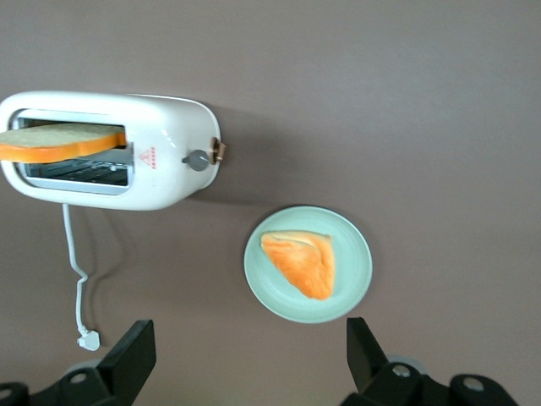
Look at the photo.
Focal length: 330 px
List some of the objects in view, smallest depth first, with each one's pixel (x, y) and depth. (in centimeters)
1. orange bread slice: [48, 143]; 30.5 cm
2. white toaster: [173, 150]; 35.0 cm
3. orange bread slice: [306, 259]; 48.1 cm
4. light green plate: [352, 253]; 50.8 cm

